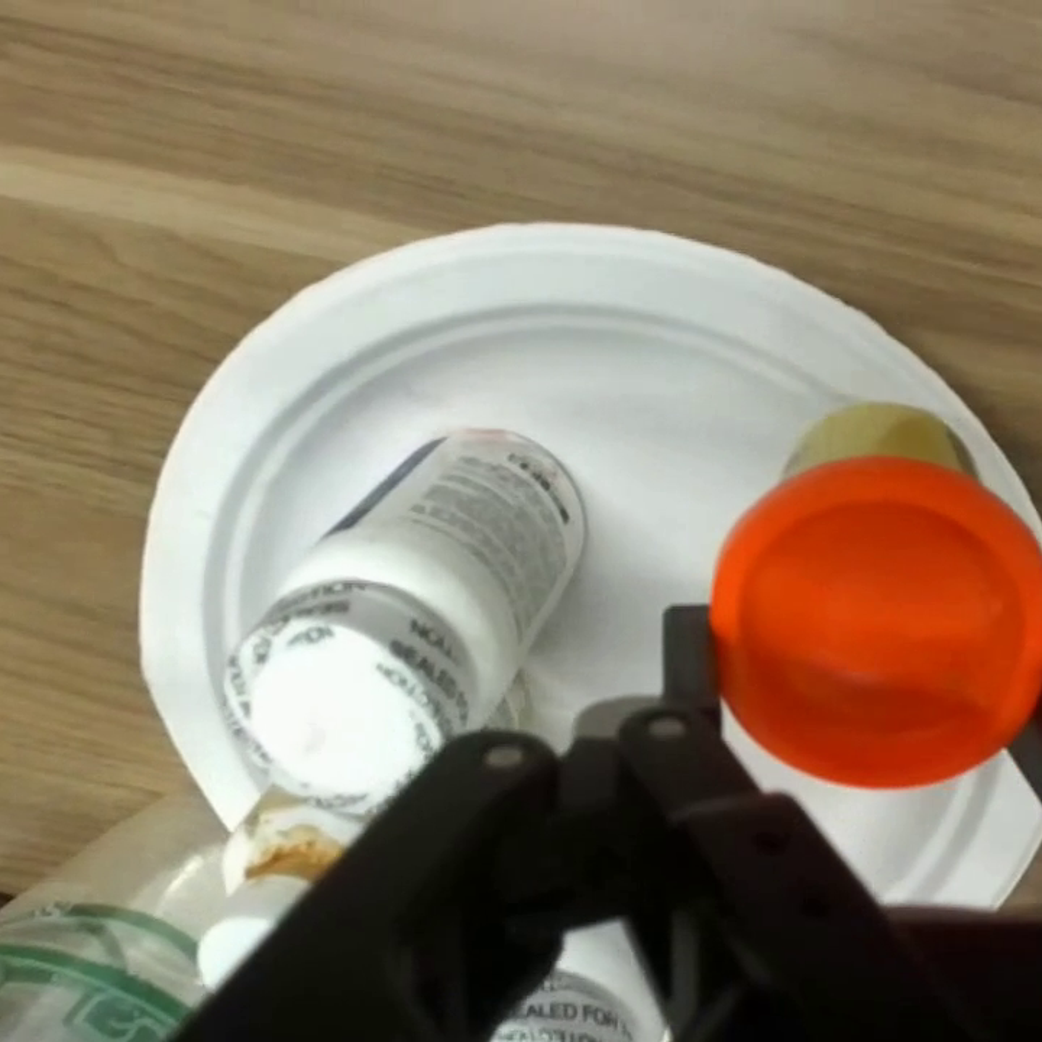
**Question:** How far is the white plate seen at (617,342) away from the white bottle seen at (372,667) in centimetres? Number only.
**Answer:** 8.8

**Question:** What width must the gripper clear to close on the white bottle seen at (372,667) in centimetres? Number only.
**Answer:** 4.3

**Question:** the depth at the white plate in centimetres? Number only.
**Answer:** 22.3

